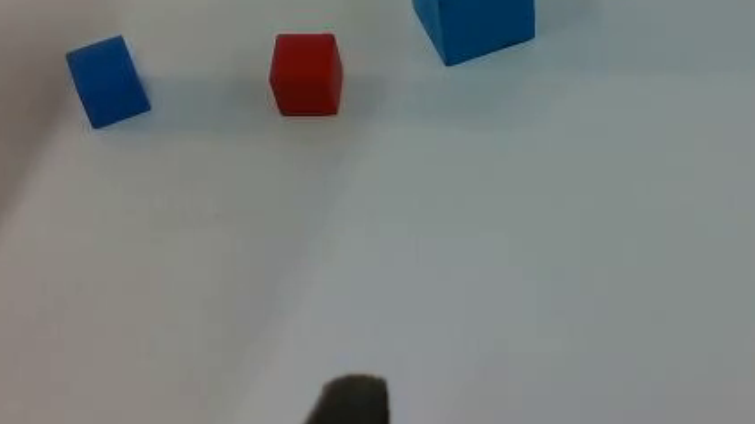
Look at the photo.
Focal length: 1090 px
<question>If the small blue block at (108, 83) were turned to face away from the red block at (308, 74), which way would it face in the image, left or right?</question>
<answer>left</answer>
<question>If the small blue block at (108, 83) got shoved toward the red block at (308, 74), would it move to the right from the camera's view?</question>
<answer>yes</answer>
